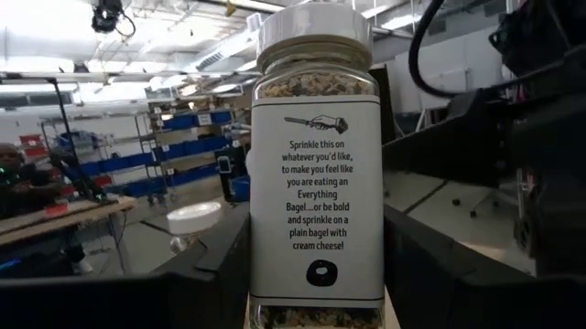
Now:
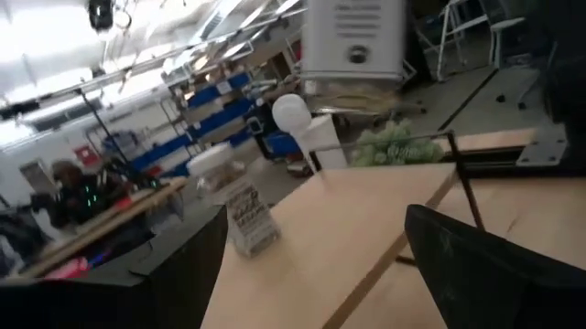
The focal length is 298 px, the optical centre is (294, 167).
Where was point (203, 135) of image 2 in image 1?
[169, 160]
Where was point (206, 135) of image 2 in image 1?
[171, 160]
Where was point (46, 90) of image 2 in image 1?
[16, 69]
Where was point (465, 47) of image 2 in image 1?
hidden
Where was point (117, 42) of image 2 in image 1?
[112, 46]
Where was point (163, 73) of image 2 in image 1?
[148, 88]
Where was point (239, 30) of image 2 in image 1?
[235, 72]
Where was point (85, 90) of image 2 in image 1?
[59, 81]
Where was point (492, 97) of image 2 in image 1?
[448, 199]
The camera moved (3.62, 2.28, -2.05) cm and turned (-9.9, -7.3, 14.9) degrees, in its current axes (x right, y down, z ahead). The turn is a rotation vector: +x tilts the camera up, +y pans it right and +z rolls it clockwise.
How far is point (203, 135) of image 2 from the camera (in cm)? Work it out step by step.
Match in image 1: (169, 160)
Lens distortion: small
With the camera's turn undone = (169, 160) rotated by (9.9, 7.3, -14.9) degrees = (206, 137)
Parallax in x = 206 - 203 = 3 px, too small to triangulate
Estimated depth ≈ 388.5 cm
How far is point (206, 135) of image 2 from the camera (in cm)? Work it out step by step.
Match in image 1: (171, 160)
Lens distortion: small
With the camera's turn undone = (171, 160) rotated by (9.9, 7.3, -14.9) degrees = (208, 136)
Parallax in x = 208 - 206 = 2 px, too small to triangulate
Estimated depth ≈ 389.3 cm
